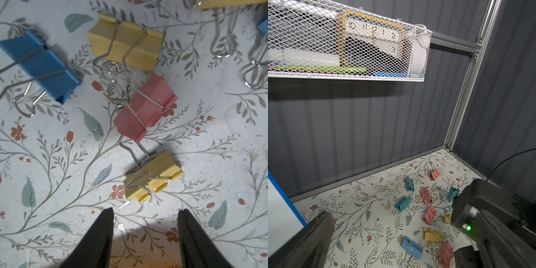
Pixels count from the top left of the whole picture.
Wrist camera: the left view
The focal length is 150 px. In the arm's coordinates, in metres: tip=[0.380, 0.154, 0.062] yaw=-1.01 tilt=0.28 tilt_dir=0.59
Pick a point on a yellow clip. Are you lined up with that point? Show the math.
Yellow clip: at (153, 179)
Where the gripper would land: (148, 188)
Error right in the image ≈ 0.004 m
Error up in the image ≈ 0.008 m
Image right, in the arm's axes = (cos(yaw), sin(yaw)) = (cos(-1.01), sin(-1.01)) = (0.532, -0.847)
Image up, in the arm's axes = (-sin(yaw), cos(yaw)) = (0.847, 0.532)
Move = error right * image right + error up * image up = 0.004 * (0.532, -0.847) + 0.008 * (0.847, 0.532) = (0.009, 0.001) m
New position = tip + move = (0.380, 0.154) + (0.009, 0.001) = (0.389, 0.155) m
Distance to move = sqrt(0.009^2 + 0.001^2) = 0.009 m
Lined up (within 0.02 m)? 0.009 < 0.02, so yes
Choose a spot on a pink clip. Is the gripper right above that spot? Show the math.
Pink clip: at (146, 108)
Where the gripper would land: (148, 188)
Error right in the image ≈ -0.003 m
Error up in the image ≈ 0.062 m
Image right, in the arm's axes = (cos(yaw), sin(yaw)) = (cos(-1.01), sin(-1.01)) = (0.532, -0.847)
Image up, in the arm's axes = (-sin(yaw), cos(yaw)) = (0.847, 0.532)
Move = error right * image right + error up * image up = -0.003 * (0.532, -0.847) + 0.062 * (0.847, 0.532) = (0.051, 0.036) m
New position = tip + move = (0.380, 0.154) + (0.051, 0.036) = (0.431, 0.190) m
Distance to move = sqrt(0.051^2 + 0.036^2) = 0.062 m
Lined up (within 0.02 m)? 0.062 >= 0.02, so no
